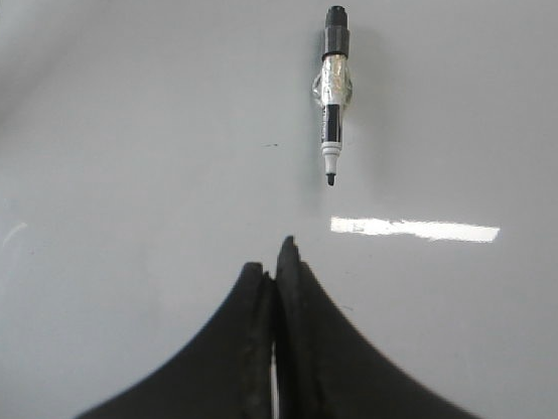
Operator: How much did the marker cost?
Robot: Can't tell from the photo.
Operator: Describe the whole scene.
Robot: An uncapped marker with a black tip points downward against a plain, pale grey surface, with something clear and shiny around its middle. A bright white strip of reflected light shows below it and to the right. The dark, blurry fingers of a gripper reach up from the bottom edge of the view.
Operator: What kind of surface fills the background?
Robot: It is a smooth, slightly glossy, pale grey surface that looks like a whiteboard.
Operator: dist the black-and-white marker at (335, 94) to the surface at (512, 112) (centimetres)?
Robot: 13.7 cm
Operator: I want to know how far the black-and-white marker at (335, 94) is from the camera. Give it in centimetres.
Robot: 35.5 cm
